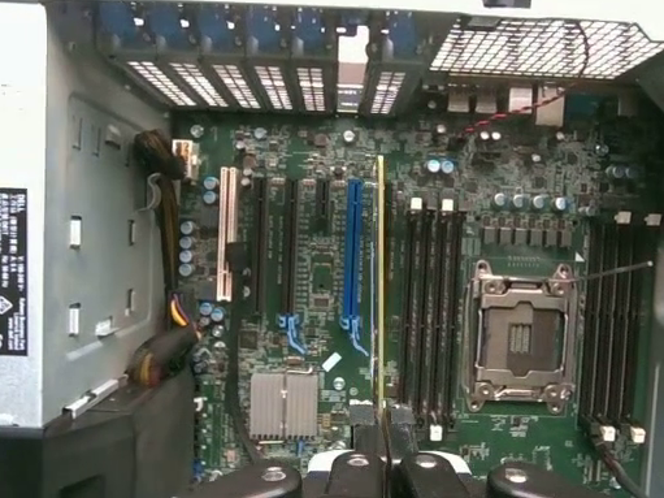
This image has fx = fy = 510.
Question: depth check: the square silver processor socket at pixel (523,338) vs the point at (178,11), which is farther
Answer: the square silver processor socket at pixel (523,338)

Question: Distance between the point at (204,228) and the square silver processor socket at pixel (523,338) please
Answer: about 8.9 inches

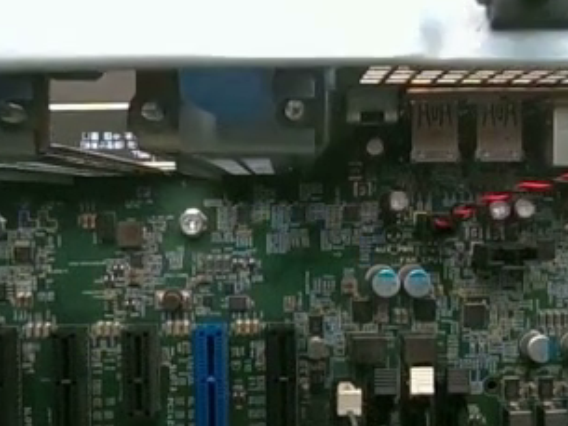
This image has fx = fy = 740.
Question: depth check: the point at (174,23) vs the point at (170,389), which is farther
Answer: the point at (170,389)

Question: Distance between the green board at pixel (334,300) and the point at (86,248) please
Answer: about 3.0 inches

